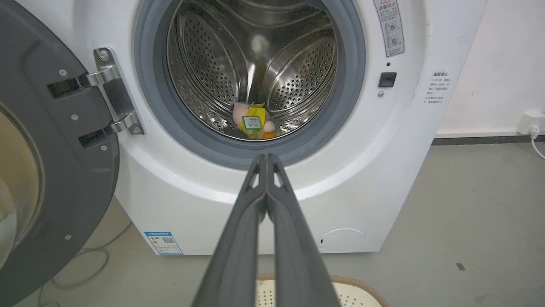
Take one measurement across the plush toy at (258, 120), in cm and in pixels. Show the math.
Real span ≈ 10.3 cm
Endpoints: (233, 120), (272, 120)
Span in the image = 272 - 233 = 39 px
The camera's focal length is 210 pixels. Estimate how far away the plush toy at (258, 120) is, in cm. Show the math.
Distance from the camera = focal length · real span / span in the image = 210 · 10.3 / 39 = 55.5 cm
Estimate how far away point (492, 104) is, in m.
0.85
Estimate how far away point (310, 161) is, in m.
0.40
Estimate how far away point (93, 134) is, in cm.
30.2
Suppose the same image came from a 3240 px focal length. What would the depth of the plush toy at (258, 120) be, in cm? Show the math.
Distance from the camera = focal length · real span / span in the image = 3240 · 10.3 / 39 = 855.7 cm
